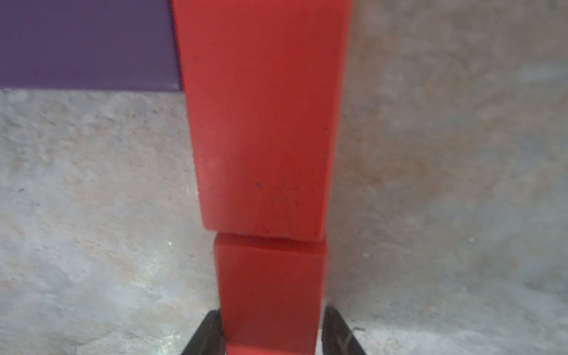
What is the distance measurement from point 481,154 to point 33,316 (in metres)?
0.194

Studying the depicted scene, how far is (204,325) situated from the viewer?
0.274ft

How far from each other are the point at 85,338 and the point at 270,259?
124 millimetres

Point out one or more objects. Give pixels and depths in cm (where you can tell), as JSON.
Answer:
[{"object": "purple block", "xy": [39, 5], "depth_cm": 4.4}, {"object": "short red block", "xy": [270, 275], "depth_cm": 7.1}, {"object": "long red block", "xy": [260, 86]}]

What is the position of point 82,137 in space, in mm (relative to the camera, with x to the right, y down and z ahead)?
(-58, -11, 73)

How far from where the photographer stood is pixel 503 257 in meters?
0.080

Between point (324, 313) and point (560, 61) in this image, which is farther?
point (324, 313)

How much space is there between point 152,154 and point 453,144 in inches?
3.16

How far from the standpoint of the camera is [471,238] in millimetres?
78

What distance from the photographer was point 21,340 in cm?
13.6

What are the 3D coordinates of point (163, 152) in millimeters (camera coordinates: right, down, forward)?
(-34, -7, 73)

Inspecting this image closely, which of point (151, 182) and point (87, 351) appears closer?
point (151, 182)

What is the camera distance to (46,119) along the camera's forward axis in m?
0.071

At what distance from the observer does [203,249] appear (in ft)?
0.292

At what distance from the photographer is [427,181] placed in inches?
2.82

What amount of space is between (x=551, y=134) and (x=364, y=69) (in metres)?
0.045

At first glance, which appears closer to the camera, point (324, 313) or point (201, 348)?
point (201, 348)

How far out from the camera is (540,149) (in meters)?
0.065
